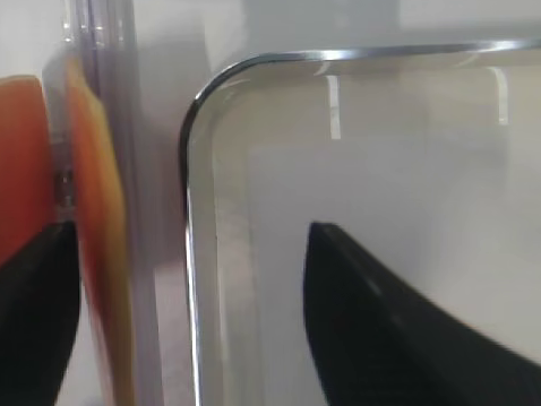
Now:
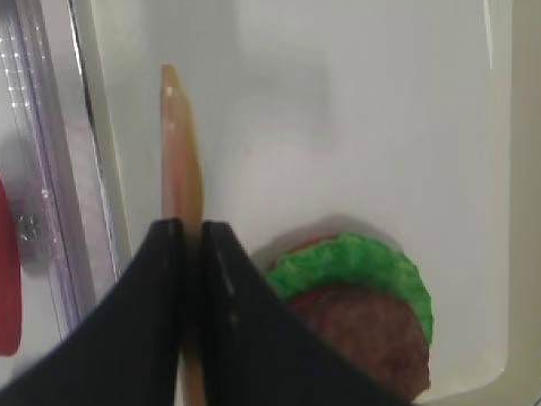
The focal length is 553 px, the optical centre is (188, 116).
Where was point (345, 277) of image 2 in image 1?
out of view
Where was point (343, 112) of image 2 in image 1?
out of view
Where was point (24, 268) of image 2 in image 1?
out of view
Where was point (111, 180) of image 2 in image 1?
out of view
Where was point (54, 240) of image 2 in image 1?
out of view
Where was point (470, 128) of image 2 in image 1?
out of view
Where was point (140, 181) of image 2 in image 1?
out of view
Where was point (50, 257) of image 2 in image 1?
out of view
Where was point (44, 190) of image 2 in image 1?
out of view
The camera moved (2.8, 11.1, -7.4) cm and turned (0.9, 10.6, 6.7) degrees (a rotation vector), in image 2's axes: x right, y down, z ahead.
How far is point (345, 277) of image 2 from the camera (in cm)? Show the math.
Same point in image 1: out of view, so can't triangulate
Depth: about 30.4 cm
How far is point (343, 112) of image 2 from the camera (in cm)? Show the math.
Same point in image 1: out of view, so can't triangulate
Depth: about 31.0 cm
